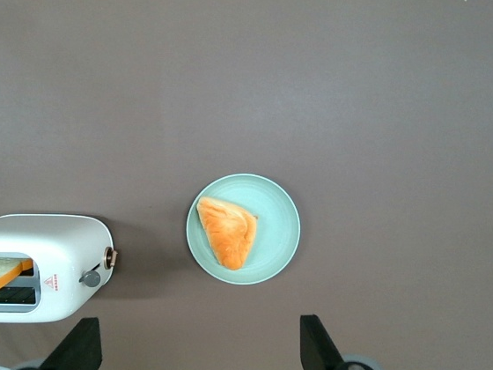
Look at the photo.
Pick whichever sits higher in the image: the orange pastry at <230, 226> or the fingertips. The orange pastry at <230, 226> is higher in the image.
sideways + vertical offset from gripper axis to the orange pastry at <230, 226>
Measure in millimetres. Move the gripper 17 millimetres to the right and 52 millimetres down.
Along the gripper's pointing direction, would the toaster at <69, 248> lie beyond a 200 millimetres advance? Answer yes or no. yes
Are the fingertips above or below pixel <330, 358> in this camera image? The fingertips appear above pixel <330, 358> in the camera image.
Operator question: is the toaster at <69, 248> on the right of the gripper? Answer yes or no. no
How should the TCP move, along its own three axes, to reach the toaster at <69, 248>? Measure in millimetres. The hand-frame displacement from the fingertips to the toaster at <69, 248> is 212 millimetres to the left, 61 millimetres down and 316 millimetres forward.
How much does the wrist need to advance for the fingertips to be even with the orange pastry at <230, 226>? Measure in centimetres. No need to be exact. 42 centimetres ahead.
